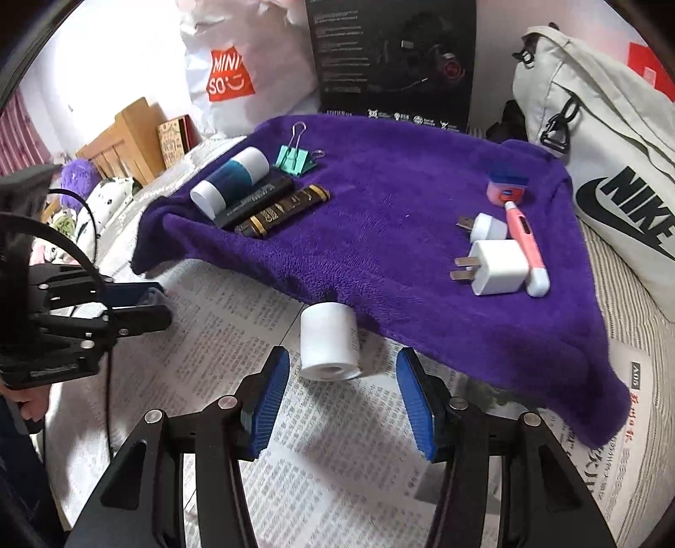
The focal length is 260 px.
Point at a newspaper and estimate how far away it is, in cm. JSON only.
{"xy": [220, 337], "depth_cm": 14.9}
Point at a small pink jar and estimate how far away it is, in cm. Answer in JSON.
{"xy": [506, 189], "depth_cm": 17.0}
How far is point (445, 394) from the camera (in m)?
0.081
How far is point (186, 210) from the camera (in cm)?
19.5
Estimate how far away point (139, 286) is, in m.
0.153
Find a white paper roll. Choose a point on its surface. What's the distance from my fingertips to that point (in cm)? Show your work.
Where the fingertips would meet: at (345, 358), depth ≈ 12.9 cm
White paper roll: at (329, 344), depth ≈ 11.0 cm
Forward = object depth - fingertip depth = 11.0 - 12.9 = -1.9 cm
Right of the fingertips ≈ -0.7 cm
Down from the fingertips ≈ -1.2 cm
Distance = √(forward² + right² + down²) = √((-1.9)² + (-0.7)² + (-1.2)²) = 2.4 cm
